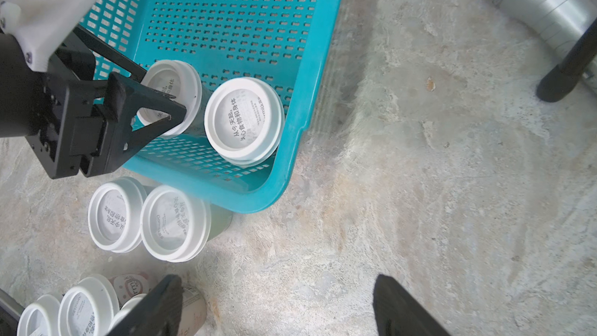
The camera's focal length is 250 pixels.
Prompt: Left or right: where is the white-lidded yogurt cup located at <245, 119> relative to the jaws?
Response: left

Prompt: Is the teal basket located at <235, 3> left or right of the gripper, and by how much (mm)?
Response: left: 59 mm

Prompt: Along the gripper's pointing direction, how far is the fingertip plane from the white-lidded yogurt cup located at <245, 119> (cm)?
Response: 14.2 cm

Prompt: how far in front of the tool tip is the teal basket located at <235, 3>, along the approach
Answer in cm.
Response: 30.3 cm

